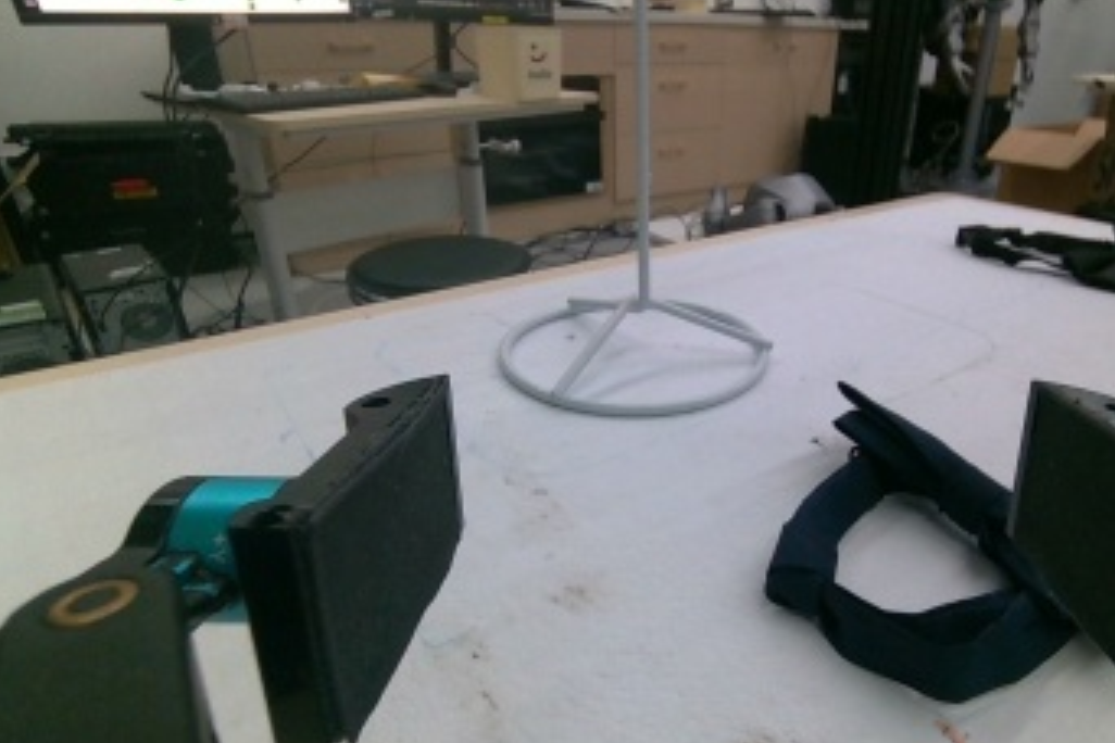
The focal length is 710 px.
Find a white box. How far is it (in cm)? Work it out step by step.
Position in the image: (520, 47)
Edges: (480, 63), (559, 63)
Span in the image = 559 - 480 = 79 px
Actual span ≈ 17.1 cm
Depth = focal length * actual span / span in the image = 710 * 17.1 / 79 = 153.7 cm
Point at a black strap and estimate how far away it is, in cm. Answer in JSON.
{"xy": [960, 650], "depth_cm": 17.4}
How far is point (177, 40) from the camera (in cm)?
142.3
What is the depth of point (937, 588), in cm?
21.7
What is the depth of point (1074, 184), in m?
2.061
